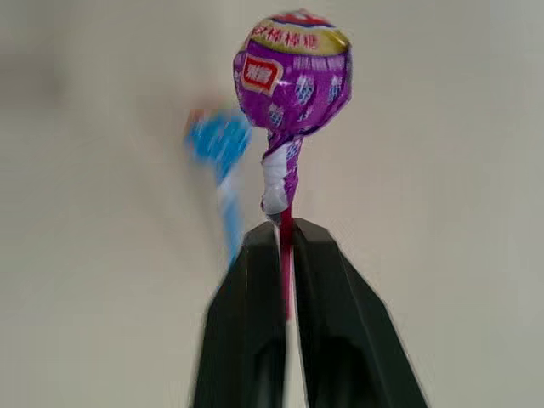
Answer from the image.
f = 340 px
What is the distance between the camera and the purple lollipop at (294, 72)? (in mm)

85 mm

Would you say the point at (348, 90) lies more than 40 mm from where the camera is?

yes

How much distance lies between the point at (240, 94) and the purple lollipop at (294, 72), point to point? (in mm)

17 mm

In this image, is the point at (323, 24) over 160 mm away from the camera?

no

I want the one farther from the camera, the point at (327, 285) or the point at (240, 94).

the point at (240, 94)

